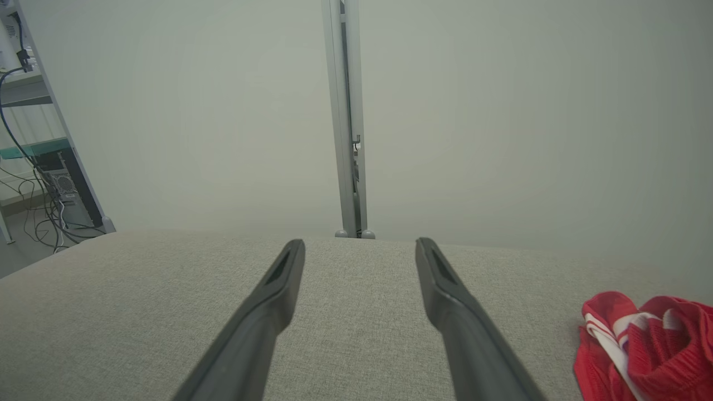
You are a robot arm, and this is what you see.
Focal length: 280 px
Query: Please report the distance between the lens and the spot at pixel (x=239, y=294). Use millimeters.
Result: Around 336 millimeters.
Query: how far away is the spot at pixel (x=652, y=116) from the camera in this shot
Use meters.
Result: 0.472 meters.
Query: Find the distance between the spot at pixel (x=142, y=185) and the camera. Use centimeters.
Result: Roughly 86.0 centimeters from the viewpoint.
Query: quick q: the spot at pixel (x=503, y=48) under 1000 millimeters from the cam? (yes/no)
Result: yes
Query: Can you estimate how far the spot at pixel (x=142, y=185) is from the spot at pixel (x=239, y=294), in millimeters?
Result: Just about 766 millimeters.
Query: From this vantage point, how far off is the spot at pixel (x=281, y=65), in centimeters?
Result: Approximately 62.9 centimeters.
